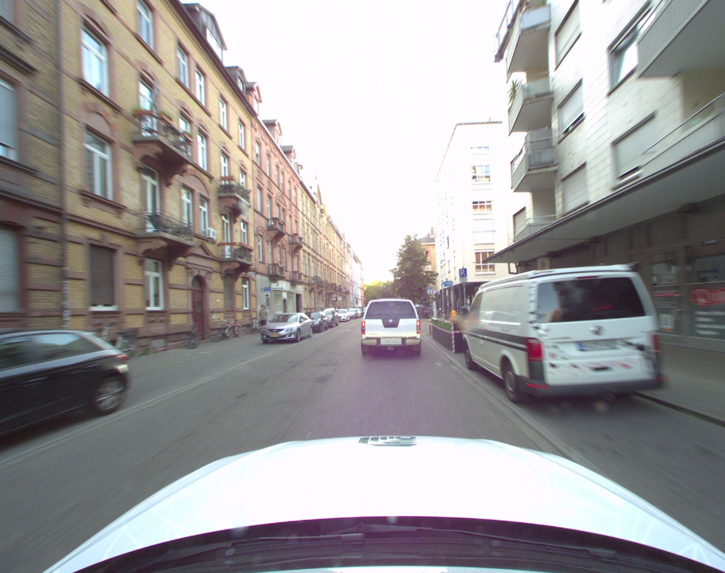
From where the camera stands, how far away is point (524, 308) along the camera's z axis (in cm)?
478

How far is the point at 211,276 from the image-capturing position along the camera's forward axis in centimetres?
1901

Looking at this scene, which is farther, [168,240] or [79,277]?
[168,240]

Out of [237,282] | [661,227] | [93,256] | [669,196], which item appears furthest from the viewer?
[237,282]

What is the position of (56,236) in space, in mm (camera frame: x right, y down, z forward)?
(-8531, -1359, 10422)

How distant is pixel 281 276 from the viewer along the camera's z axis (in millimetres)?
28322

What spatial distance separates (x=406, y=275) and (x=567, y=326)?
4750cm

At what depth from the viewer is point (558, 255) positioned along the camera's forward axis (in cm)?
1433

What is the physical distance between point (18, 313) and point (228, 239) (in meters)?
12.9

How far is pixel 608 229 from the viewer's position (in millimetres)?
10519

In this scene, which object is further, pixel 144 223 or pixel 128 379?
pixel 144 223

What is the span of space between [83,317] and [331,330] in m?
15.0

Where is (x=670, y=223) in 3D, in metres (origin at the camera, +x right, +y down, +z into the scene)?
(7.74, -1.55, 8.44)

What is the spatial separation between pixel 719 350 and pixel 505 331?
574cm

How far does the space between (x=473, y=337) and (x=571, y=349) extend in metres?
2.89

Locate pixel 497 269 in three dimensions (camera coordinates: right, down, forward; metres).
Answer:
(12.44, -1.48, 31.62)

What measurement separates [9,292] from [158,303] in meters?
5.85

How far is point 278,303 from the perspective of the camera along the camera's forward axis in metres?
30.9

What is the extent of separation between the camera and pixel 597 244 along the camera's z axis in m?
11.5

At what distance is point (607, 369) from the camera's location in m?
4.41

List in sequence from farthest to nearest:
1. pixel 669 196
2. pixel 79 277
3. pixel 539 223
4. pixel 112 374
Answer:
pixel 539 223 > pixel 79 277 > pixel 669 196 > pixel 112 374

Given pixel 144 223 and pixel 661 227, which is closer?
pixel 661 227

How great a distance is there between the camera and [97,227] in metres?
11.8
